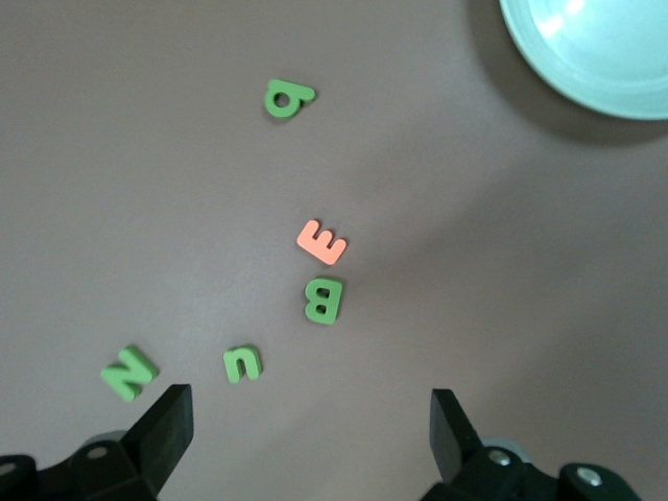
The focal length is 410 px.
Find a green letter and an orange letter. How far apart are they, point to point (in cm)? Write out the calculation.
Green letter: at (324, 291), depth ≈ 29.4 cm
Orange letter: at (320, 245), depth ≈ 28.4 cm
Offset in the image plane ≈ 3.3 cm
Depth offset = 29.4 - 28.4 = 1.0 cm
Total distance = √(offset in the image plane² + depth offset²) = √(3.3² + 1.0²) = 3.4 cm
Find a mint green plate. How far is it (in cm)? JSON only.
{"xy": [599, 51], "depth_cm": 26.8}
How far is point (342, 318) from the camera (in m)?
0.294
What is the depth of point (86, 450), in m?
0.109
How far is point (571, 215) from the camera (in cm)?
28.2
